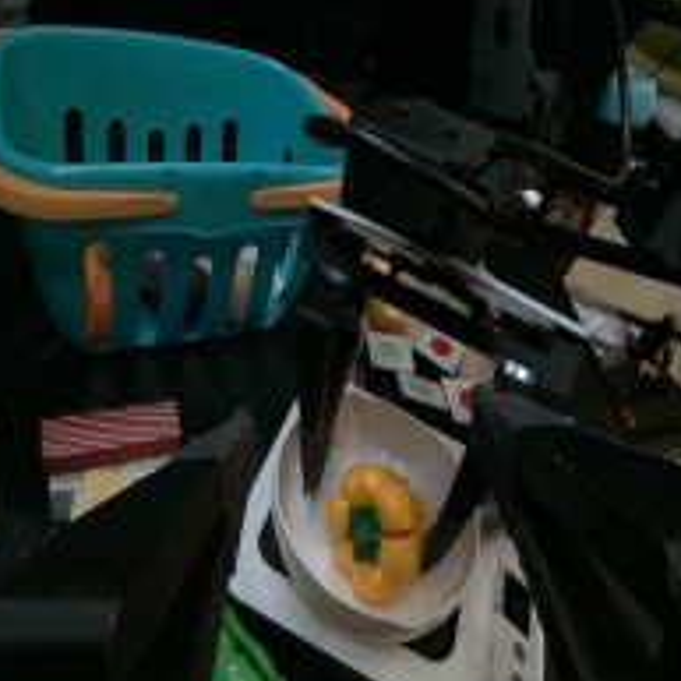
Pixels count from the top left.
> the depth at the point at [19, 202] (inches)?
About 10.4in.
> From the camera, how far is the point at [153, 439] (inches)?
About 11.6in.
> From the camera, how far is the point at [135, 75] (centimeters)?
About 40.2cm.
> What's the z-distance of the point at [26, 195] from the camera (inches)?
About 10.3in.
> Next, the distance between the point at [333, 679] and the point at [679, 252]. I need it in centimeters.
About 62.9cm.
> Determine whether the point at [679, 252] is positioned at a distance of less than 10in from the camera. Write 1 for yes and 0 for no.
0
